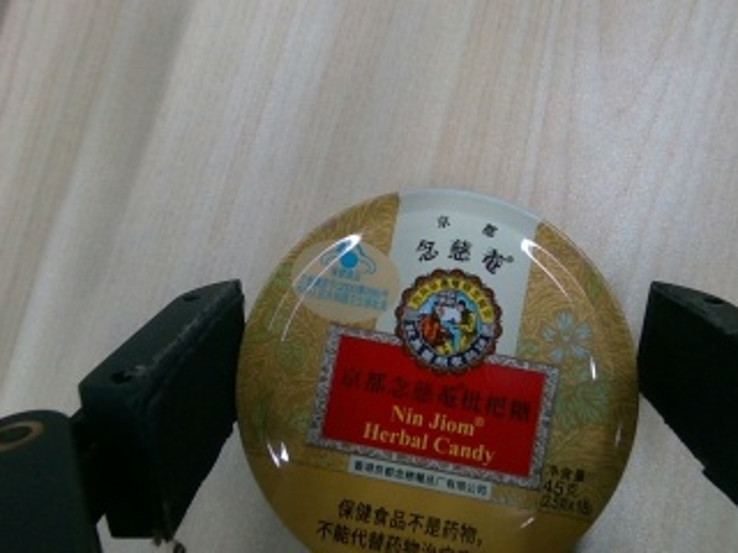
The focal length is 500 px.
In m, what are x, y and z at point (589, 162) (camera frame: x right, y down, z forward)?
(0.051, -0.026, 0.113)

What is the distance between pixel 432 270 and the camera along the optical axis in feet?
0.292

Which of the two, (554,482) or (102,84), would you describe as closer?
(554,482)

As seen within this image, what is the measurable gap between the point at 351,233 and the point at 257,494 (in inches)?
2.65

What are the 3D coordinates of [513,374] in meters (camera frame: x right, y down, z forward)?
(0.025, 0.017, 0.086)

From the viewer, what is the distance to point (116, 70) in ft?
0.401

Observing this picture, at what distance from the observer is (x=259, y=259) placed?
0.116 metres

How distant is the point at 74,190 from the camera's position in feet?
0.396

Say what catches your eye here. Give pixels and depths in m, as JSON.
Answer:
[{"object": "candy tin", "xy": [437, 381], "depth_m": 0.087}]

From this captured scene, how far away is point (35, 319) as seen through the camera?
0.119 metres

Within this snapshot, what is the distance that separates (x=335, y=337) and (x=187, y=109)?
0.075 m

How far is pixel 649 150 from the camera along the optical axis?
112 millimetres

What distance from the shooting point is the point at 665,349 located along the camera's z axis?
81 mm

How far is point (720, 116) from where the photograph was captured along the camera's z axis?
0.365 feet

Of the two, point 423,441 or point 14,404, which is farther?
point 14,404

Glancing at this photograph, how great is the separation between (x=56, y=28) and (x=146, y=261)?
6.1 cm

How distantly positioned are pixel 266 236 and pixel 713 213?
0.103m

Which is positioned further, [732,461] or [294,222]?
[294,222]
